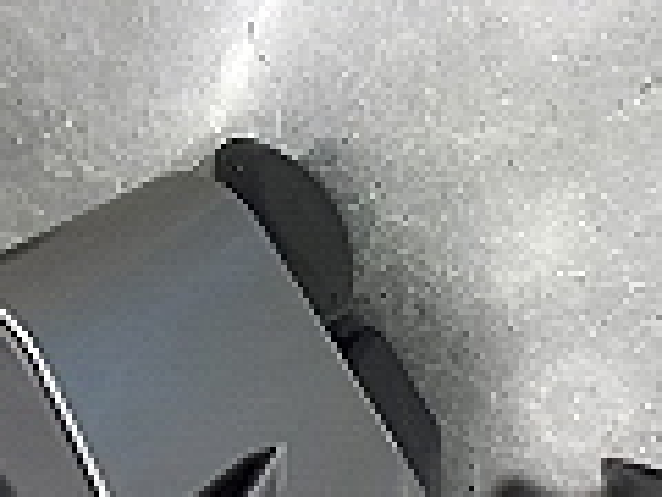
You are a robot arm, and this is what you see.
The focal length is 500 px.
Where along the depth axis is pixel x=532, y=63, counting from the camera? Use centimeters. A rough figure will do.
33 cm.
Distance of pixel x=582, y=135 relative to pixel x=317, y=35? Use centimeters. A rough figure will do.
21 cm.
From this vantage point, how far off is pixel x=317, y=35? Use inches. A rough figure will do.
15 in.
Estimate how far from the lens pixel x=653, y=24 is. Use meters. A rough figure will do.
0.29 m.
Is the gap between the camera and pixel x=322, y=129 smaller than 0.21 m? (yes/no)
No.
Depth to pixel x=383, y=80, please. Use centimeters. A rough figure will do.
37 cm.
